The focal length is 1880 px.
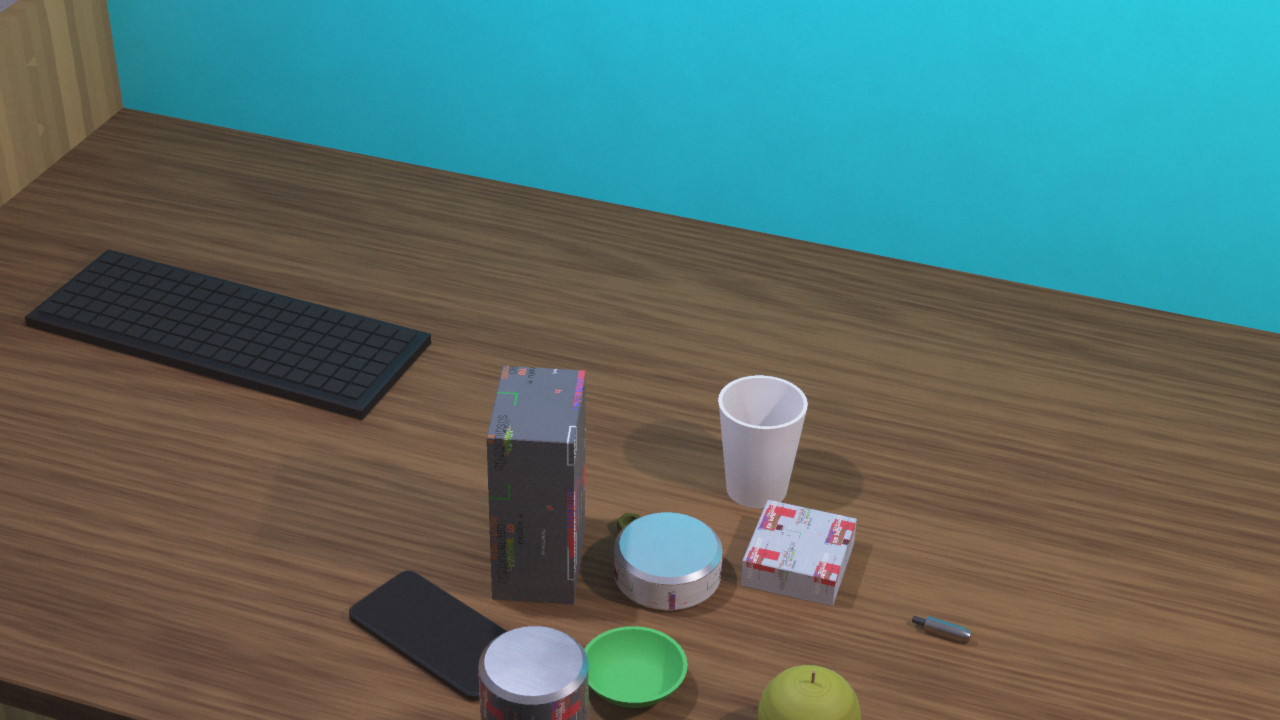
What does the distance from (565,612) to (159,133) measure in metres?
0.892

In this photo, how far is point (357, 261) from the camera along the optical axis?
1.870m

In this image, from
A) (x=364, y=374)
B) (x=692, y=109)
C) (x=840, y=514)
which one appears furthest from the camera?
(x=692, y=109)

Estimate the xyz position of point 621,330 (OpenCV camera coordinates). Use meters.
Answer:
(-0.018, -0.028, 1.780)

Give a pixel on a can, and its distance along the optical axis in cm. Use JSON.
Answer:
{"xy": [667, 561], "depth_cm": 146.2}

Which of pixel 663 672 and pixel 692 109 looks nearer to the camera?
pixel 663 672

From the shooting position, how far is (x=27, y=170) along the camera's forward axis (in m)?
1.973

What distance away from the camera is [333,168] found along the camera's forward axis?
79.50 inches

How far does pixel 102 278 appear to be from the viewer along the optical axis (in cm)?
180.4

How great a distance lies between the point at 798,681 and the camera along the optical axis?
131.5cm

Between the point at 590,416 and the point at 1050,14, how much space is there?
0.551 metres

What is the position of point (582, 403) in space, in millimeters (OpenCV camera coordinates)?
(-44, 33, 1439)

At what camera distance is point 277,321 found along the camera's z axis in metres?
1.754

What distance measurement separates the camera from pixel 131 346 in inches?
67.79

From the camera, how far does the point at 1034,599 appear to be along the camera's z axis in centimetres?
148.6

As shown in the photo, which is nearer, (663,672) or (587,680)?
(587,680)

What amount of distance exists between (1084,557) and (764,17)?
60.6 centimetres

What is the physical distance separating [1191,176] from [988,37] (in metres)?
0.228
